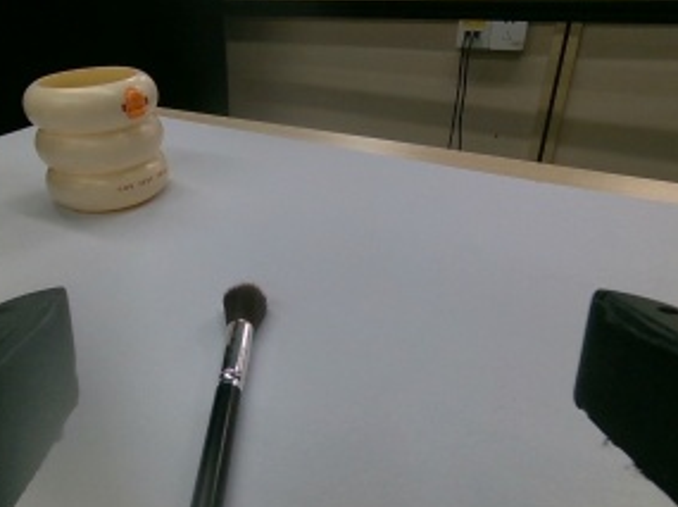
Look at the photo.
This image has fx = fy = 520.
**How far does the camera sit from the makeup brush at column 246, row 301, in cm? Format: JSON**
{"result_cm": 28.1}

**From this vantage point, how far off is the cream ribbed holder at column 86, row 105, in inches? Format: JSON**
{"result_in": 14.7}

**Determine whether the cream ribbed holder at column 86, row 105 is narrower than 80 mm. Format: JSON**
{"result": false}

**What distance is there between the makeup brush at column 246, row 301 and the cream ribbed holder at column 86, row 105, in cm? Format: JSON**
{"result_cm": 20.4}

